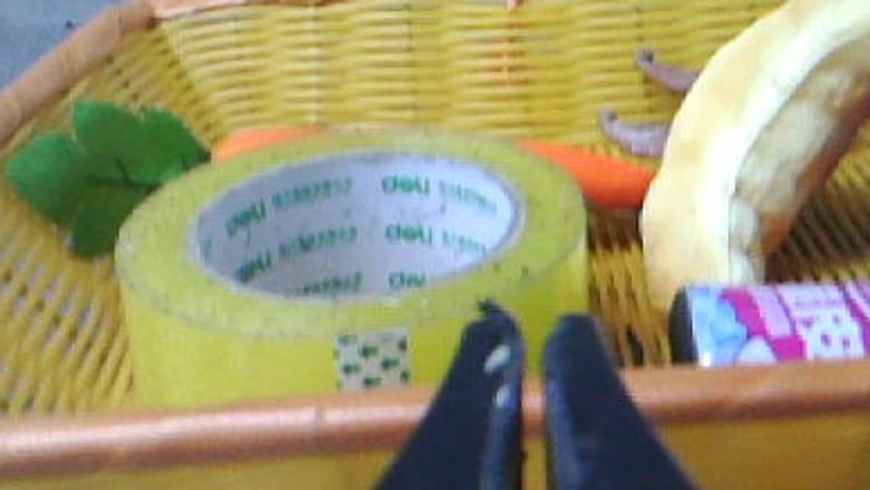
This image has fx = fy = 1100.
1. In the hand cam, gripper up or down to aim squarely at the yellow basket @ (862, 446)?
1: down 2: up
1
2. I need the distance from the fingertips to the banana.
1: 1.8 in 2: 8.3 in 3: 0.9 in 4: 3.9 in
2
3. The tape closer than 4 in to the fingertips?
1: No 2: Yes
1
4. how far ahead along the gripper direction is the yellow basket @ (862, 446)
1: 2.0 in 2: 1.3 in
1
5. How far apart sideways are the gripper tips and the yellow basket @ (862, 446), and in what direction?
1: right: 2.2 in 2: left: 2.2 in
1
